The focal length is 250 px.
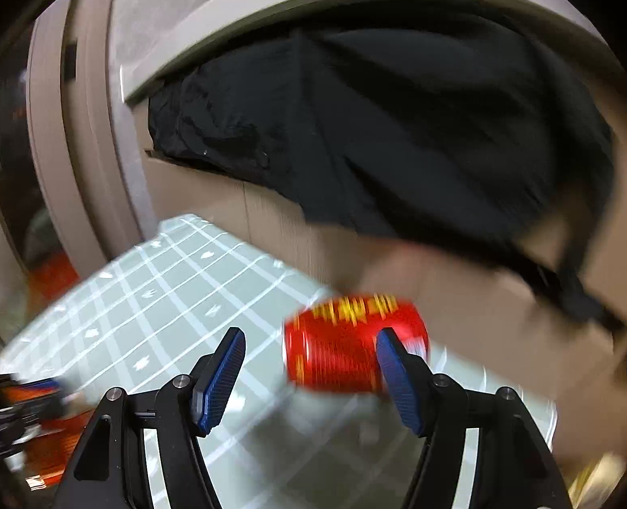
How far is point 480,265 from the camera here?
0.500 ft

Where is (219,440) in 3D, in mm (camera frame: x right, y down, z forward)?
(-69, 137, 135)

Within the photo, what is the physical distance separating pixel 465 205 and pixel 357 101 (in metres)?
0.100

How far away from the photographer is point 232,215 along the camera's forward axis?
339mm

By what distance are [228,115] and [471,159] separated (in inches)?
8.91

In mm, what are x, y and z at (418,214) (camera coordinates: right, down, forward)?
(73, -28, 160)

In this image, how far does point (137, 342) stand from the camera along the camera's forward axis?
0.198 metres

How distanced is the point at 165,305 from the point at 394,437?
10.35 inches

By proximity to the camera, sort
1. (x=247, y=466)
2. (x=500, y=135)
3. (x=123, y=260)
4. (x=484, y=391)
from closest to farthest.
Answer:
(x=500, y=135)
(x=247, y=466)
(x=484, y=391)
(x=123, y=260)

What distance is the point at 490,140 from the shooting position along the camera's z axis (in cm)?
10.3

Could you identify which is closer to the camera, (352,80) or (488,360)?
(352,80)

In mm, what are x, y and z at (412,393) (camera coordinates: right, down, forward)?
(33, 45, 68)

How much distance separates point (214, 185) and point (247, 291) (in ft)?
0.588

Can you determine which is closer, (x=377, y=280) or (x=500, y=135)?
(x=500, y=135)

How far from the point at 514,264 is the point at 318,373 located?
159mm

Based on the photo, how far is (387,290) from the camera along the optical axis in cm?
22.1

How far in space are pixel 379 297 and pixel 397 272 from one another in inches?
1.29

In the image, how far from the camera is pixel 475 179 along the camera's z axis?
0.122 m

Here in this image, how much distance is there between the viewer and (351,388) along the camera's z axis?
146 mm

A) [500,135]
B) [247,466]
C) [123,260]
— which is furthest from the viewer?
[123,260]

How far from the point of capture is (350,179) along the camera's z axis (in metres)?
0.175

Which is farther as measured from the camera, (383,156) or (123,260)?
(123,260)

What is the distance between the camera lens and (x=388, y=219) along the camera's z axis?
182 mm
